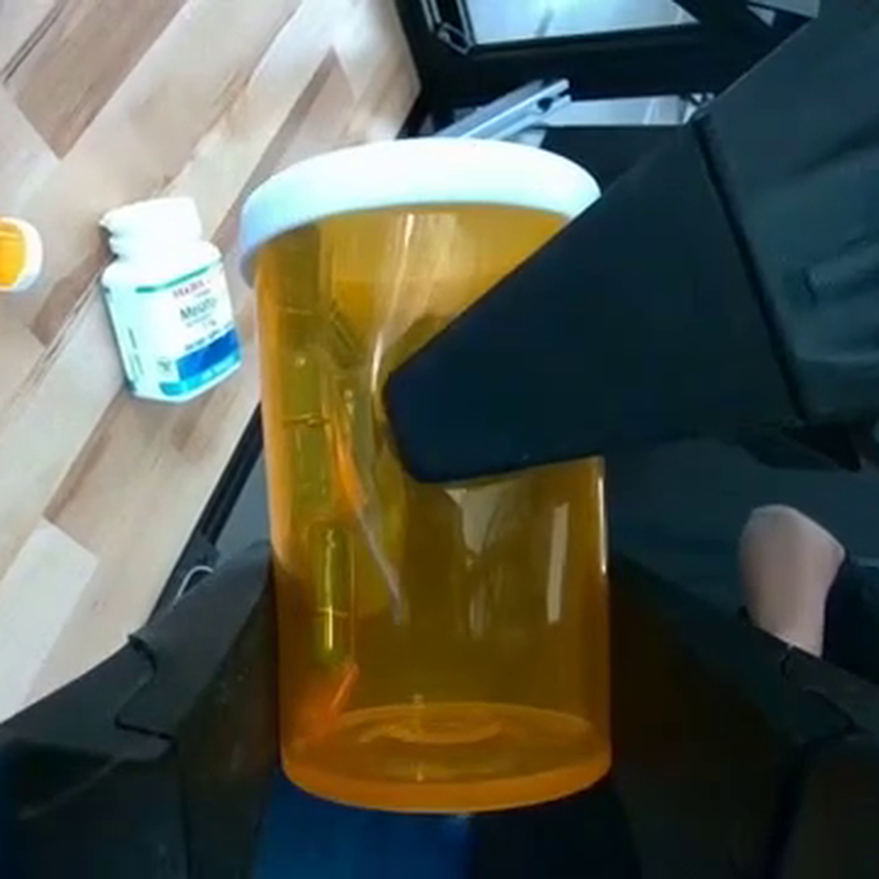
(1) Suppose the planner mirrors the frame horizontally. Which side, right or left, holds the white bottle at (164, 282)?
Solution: Right
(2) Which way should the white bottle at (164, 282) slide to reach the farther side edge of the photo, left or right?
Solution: Right
